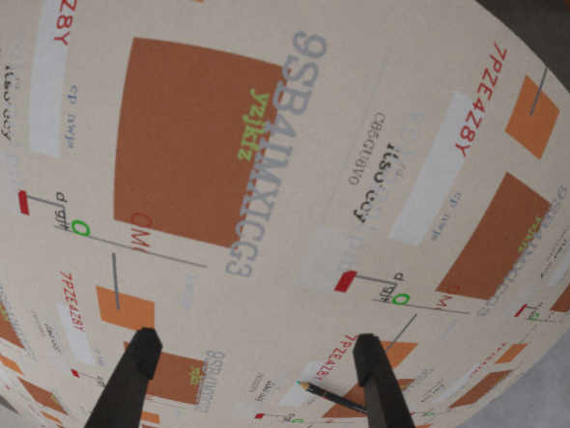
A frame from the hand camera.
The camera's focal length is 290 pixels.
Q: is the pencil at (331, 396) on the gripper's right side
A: Yes
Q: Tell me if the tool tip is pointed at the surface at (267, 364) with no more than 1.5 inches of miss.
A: No
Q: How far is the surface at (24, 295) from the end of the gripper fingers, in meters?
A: Looks like 0.209 meters.
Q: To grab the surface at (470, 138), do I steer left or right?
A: Right, I think.
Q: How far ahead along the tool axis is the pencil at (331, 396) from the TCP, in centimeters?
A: Still 4.0 centimeters.
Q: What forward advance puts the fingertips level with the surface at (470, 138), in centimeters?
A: 5.7 centimeters or so.
